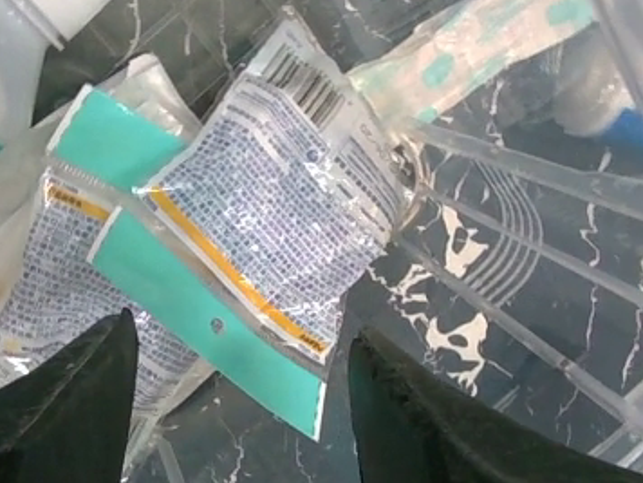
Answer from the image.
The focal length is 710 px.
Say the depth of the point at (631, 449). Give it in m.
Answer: Depth: 0.152 meters.
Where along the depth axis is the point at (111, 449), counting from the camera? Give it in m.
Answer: The camera is 0.122 meters from the point at (111, 449).
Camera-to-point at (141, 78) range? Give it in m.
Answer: Its depth is about 0.187 meters.
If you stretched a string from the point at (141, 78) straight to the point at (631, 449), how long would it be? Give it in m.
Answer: Looks like 0.146 meters.
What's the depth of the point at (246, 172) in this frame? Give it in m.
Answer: It's roughly 0.191 meters from the lens.
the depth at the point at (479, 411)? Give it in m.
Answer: I'd estimate 0.096 meters.
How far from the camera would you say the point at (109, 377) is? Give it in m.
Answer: About 0.120 meters.
